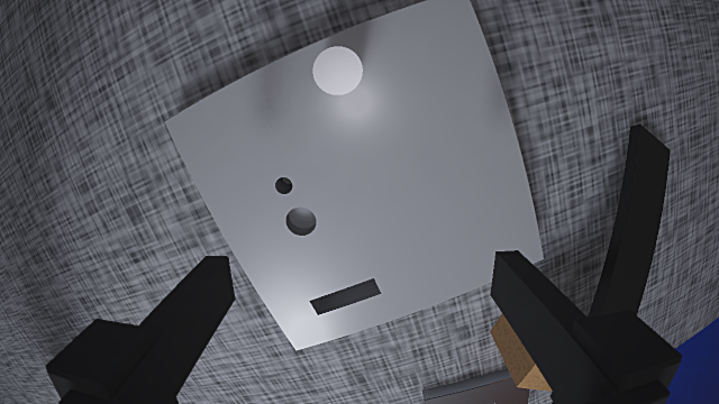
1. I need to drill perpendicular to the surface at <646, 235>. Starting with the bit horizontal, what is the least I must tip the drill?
~68 deg.
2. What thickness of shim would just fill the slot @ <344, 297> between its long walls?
~13 mm.
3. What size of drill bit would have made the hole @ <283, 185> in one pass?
~10 mm.
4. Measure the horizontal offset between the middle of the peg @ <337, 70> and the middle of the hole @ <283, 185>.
~67 mm.
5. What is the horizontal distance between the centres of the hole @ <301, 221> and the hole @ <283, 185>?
~23 mm.
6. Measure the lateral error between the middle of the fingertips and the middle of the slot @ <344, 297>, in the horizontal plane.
~54 mm.
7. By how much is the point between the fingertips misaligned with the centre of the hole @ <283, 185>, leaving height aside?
~45 mm.
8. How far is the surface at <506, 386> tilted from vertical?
~89 deg.
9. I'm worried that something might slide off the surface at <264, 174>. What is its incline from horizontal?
~0 deg.
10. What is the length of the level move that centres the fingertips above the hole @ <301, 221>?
~33 mm.
